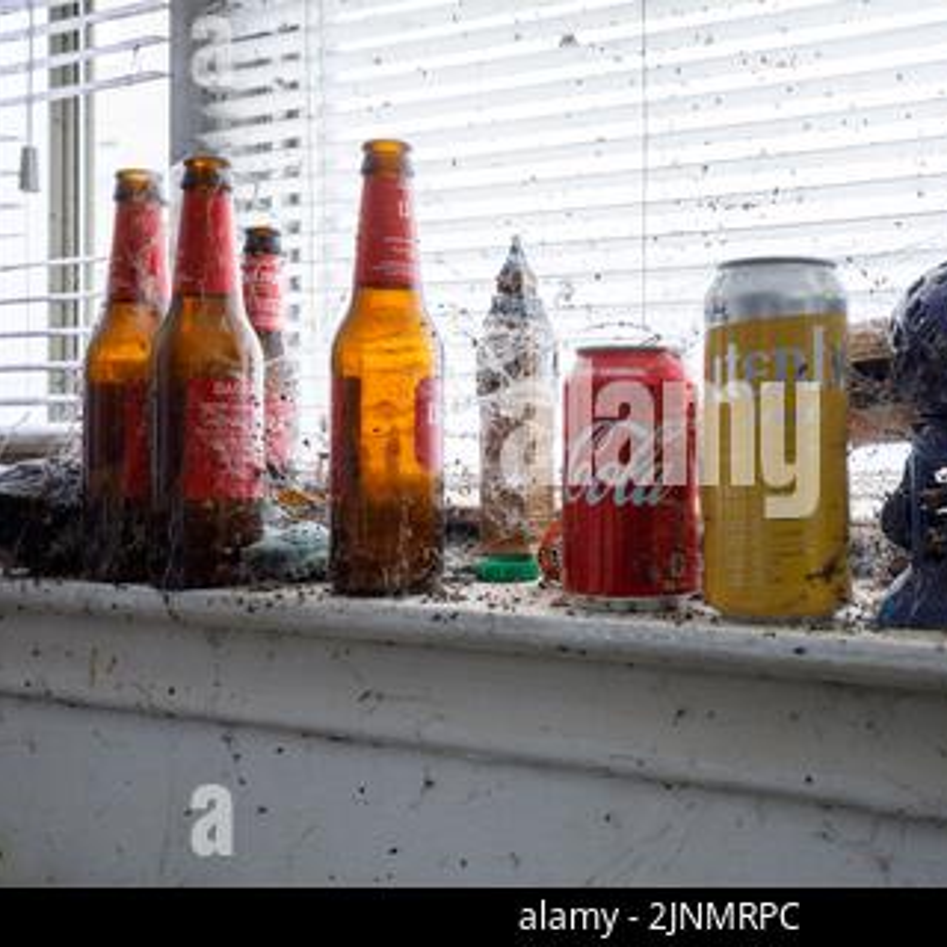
What's the depth to the amber glass beer bottle at (386, 403)? Measure in millimetres. Number only. -> 887
dist the red soda can at (631, 480) to the amber glass beer bottle at (386, 403)? Measure in millimetres. Number only. -> 141
Checking: how far is the spot at pixel (688, 403) from the yellow beverage can at (776, 442)? Measure in millimetres. Number only. -> 75
Estimate the real-world distance between the spot at pixel (75, 605) and the spot at pixel (652, 634). Measure in millimetres. Number only. -> 353
i need the depth for the yellow beverage can at (776, 442)
Measure in millimetres. Number only. -> 787
between the red soda can at (631, 480) and the spot at pixel (75, 605) which is further from camera -> spot at pixel (75, 605)
What's the depth of the spot at pixel (688, 403) in this frame? Measure in millimetres. Number only. -> 848
Is the camera more than 1000 mm away from the spot at pixel (936, 392)? Return a boolean. -> false
